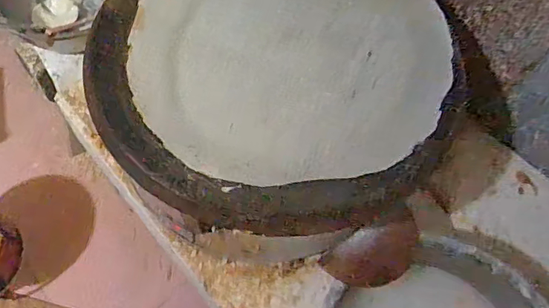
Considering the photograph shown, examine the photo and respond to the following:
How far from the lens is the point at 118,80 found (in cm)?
60.8

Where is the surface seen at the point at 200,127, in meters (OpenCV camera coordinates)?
(-0.102, -0.037, 0.600)

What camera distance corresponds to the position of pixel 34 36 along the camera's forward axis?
946 millimetres

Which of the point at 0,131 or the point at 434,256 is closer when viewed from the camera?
the point at 434,256

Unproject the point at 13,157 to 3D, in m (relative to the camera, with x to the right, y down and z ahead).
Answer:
(-0.934, 0.018, 1.465)

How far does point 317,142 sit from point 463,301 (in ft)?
1.433

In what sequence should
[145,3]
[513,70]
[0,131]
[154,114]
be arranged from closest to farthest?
[154,114]
[145,3]
[513,70]
[0,131]

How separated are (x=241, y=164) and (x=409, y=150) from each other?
0.218 metres

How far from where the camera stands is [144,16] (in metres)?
0.656

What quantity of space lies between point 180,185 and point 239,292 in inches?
12.50

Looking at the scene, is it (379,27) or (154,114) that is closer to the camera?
(154,114)

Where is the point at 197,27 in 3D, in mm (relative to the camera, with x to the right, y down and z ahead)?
(-117, -190, 648)

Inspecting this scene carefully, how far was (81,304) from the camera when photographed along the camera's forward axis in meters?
1.285

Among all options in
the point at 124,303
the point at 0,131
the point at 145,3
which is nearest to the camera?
the point at 145,3

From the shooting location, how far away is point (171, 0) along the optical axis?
665 millimetres

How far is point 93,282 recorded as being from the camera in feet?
4.279

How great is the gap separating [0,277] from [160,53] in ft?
3.506

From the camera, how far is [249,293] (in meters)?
0.815

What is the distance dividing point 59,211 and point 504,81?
1224 millimetres

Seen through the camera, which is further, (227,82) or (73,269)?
(73,269)

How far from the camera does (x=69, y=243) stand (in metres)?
1.336

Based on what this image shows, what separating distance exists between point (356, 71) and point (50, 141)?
1.238m

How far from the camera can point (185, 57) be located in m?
0.629
